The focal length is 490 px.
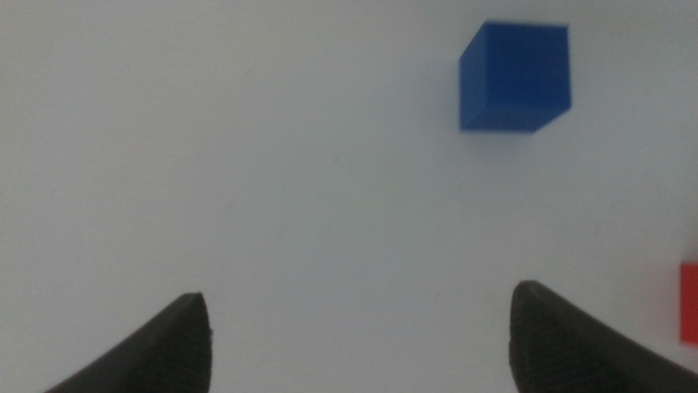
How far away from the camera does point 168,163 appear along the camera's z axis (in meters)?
0.310

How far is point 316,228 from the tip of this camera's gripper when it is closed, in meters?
0.194

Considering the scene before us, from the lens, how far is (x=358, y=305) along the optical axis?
308mm

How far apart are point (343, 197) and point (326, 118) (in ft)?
0.174

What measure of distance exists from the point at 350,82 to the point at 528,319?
0.246 meters

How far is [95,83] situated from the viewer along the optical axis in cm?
31.4

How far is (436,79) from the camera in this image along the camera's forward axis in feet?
1.094

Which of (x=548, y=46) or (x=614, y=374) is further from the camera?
(x=548, y=46)

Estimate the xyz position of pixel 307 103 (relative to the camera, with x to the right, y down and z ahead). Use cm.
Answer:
(-2.7, -6.1, 32.3)

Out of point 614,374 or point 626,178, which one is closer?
point 614,374

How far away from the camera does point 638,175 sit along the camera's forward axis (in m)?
0.335

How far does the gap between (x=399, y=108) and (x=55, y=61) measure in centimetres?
22.2

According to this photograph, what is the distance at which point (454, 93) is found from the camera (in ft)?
1.092

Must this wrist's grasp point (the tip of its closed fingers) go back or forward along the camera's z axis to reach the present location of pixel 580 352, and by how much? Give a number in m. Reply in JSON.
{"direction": "back", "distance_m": 0.032}

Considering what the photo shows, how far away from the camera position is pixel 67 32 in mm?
317

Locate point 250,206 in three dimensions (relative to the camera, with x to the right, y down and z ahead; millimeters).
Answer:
(-62, 6, 310)

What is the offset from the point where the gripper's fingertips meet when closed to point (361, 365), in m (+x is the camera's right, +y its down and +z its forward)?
(0.004, 0.074, 0.191)

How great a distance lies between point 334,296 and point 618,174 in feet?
0.681

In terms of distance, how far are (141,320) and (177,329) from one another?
23.6 centimetres

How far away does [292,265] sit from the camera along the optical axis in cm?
30.8

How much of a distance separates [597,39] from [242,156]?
0.258 meters

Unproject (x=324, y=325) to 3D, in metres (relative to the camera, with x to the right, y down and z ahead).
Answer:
(-0.015, 0.080, 0.306)

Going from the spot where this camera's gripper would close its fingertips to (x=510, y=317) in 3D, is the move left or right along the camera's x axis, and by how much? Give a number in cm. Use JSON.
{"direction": "right", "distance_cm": 3.5}

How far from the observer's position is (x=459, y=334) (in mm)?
315
